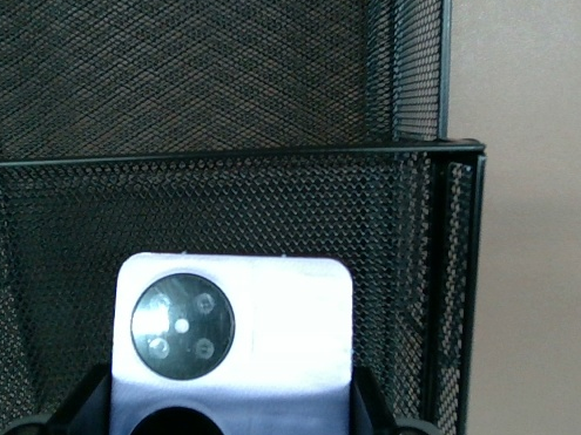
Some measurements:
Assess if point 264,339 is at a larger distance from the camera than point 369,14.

no

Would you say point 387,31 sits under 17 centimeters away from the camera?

no

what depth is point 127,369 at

14.1 centimeters, roughly.

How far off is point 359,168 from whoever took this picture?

29.6 centimeters.

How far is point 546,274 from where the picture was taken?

The depth is 32.7 centimeters.

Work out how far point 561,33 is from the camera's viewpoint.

29.1 centimeters from the camera.

